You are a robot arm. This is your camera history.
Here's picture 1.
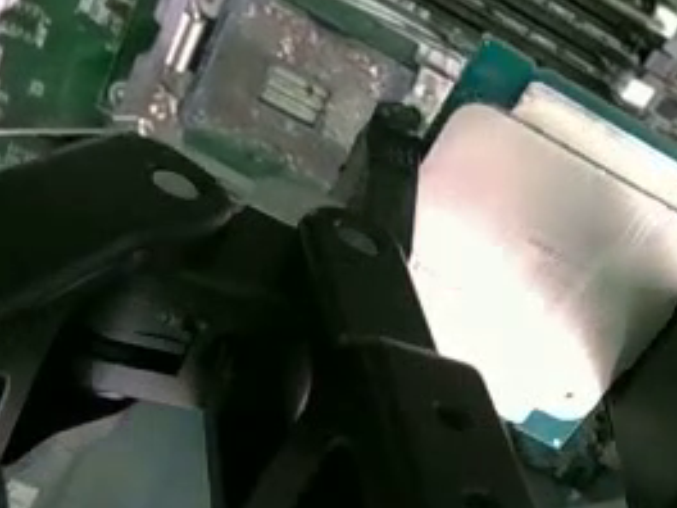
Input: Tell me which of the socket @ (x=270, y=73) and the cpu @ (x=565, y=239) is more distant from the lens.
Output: socket
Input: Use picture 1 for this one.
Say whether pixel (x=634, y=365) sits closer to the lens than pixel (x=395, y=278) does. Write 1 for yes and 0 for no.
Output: 0
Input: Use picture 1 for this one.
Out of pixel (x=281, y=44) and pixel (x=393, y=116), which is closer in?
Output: pixel (x=393, y=116)
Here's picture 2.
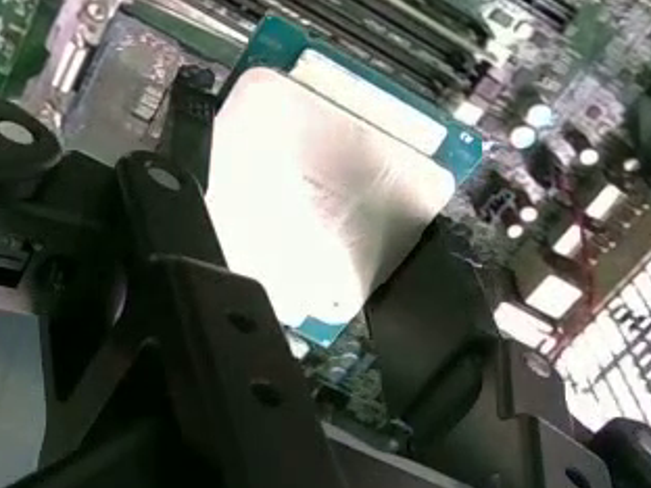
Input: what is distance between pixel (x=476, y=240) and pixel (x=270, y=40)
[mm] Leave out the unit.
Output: 203
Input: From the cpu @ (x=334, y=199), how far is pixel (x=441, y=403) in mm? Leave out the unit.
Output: 40
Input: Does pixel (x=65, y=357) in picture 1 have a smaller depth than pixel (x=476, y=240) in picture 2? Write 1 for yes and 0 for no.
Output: 1
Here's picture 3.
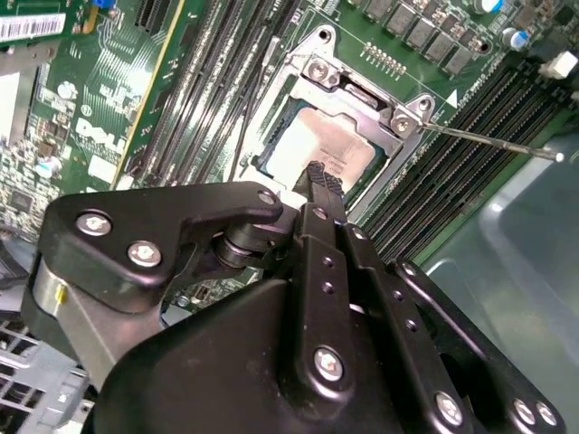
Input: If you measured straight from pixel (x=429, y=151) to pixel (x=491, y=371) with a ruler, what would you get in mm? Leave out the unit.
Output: 116
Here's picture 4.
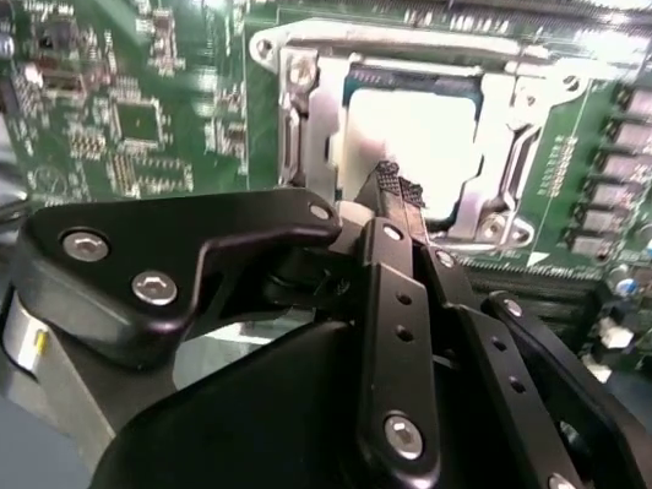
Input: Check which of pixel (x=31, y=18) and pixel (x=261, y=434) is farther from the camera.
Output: pixel (x=31, y=18)
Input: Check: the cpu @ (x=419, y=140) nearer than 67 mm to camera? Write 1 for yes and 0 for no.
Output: 0
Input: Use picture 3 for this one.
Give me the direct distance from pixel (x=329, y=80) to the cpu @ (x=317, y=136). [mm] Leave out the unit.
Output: 25
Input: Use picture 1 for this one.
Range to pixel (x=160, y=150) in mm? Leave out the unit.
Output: 113
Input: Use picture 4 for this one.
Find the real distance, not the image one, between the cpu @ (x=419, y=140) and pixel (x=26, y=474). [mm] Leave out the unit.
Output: 166
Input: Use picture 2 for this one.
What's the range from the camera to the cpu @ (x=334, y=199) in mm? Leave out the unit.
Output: 147
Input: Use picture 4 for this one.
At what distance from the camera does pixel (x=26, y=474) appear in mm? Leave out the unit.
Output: 162
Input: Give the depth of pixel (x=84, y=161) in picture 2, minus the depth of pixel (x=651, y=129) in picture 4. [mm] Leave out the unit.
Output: -28
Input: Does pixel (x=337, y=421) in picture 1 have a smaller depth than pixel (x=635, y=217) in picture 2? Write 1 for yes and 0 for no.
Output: 1
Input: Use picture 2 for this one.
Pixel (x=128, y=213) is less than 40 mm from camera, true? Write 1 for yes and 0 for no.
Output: 0
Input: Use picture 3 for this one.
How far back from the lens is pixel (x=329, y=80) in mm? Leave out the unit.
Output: 162
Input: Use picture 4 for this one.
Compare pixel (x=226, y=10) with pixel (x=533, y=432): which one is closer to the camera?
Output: pixel (x=533, y=432)
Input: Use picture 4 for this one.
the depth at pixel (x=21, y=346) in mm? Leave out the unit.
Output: 76
